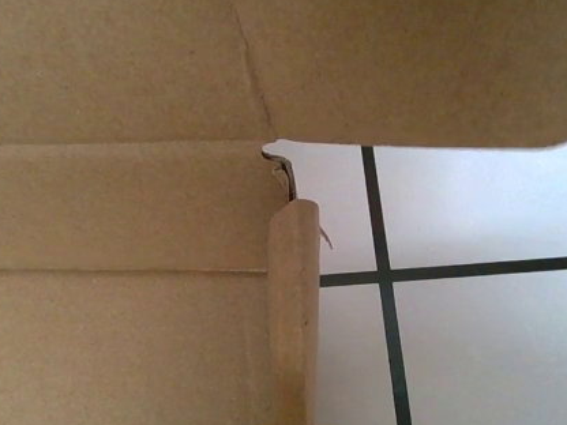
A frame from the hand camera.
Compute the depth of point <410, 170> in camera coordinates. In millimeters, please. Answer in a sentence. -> Relative to the camera, point <410, 170> sits at a depth of 176 millimeters.
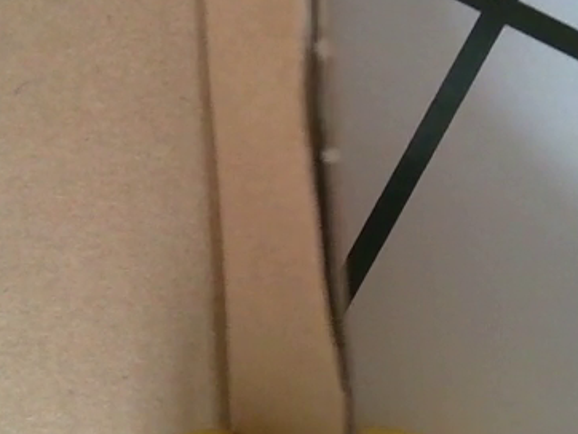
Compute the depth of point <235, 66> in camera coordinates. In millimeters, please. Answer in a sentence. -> Relative to the camera, point <235, 66> sits at a depth of 91 millimeters.
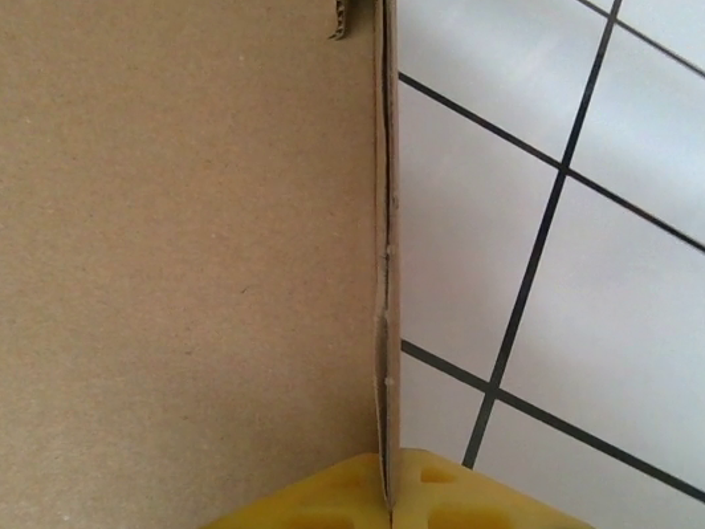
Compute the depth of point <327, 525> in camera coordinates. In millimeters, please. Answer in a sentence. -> Relative to the camera, point <327, 525> sits at a depth of 70 millimeters.
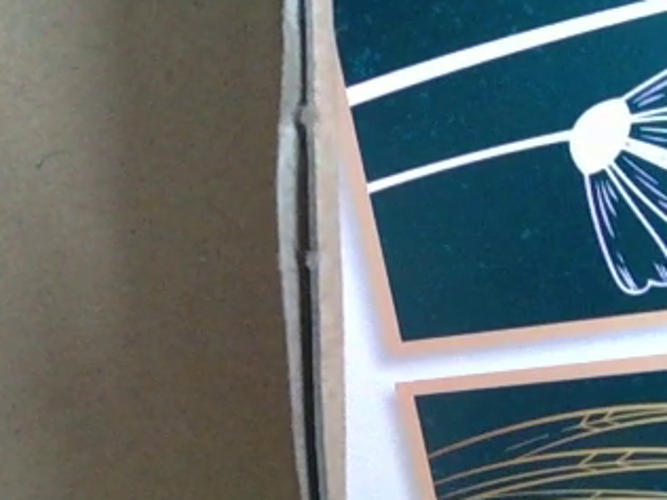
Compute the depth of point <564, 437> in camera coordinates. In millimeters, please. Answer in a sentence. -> Relative to the camera, point <564, 437> sits at a depth of 563 millimeters.
